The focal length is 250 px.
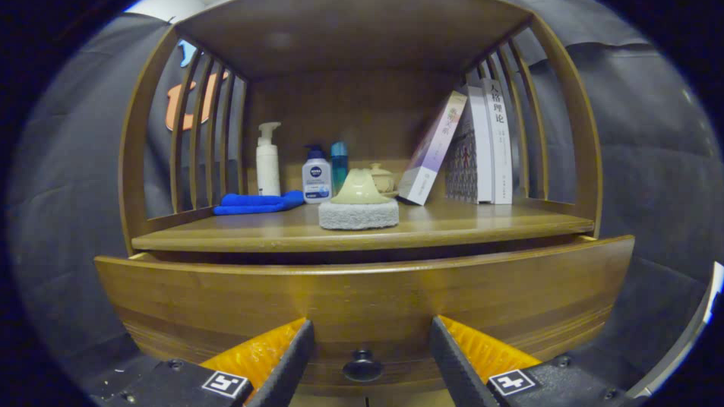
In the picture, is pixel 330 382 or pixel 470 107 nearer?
pixel 330 382

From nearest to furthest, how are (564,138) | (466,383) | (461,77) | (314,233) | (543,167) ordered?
(466,383), (314,233), (543,167), (461,77), (564,138)

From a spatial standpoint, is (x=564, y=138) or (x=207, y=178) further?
(x=564, y=138)

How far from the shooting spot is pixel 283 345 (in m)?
0.102

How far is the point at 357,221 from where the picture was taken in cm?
20.2

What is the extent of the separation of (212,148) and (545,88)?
1.115 metres

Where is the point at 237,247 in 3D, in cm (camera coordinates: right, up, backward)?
(-10.3, -3.9, -17.9)

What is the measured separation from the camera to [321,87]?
51.2 cm

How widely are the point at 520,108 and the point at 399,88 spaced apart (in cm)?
29.2

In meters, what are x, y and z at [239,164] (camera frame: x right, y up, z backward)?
(-0.280, 0.109, -0.506)

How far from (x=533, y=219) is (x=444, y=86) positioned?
460 millimetres

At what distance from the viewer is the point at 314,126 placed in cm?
52.2

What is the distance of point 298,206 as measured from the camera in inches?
17.92

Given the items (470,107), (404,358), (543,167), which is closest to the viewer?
(404,358)

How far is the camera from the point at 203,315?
0.135m

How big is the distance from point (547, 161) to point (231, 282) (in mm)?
401

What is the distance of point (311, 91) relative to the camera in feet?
1.682

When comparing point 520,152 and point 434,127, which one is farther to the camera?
point 434,127

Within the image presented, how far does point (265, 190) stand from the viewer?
0.451 m

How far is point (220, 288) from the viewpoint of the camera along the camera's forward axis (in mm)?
134

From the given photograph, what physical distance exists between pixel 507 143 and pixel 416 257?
321 millimetres

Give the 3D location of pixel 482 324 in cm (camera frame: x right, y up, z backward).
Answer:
(8.4, -9.5, -13.5)

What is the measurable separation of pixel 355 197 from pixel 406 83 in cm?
45.4
